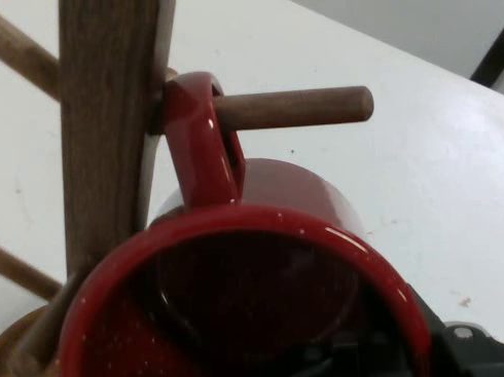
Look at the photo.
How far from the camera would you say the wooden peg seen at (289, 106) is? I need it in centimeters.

15.6 centimeters

